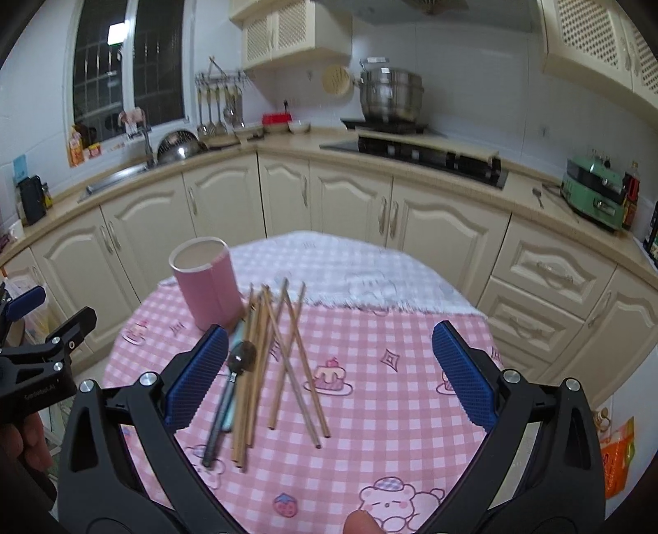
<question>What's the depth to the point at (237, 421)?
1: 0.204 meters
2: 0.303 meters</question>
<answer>1</answer>
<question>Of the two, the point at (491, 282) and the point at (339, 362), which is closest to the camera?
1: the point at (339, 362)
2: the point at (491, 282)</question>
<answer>1</answer>
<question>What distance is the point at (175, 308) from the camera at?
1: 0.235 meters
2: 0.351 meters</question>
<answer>2</answer>
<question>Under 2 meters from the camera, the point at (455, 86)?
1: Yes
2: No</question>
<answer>1</answer>
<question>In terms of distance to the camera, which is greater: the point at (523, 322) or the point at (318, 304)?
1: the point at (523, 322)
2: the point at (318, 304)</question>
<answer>1</answer>
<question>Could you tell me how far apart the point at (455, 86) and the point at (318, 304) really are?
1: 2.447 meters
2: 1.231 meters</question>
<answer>2</answer>
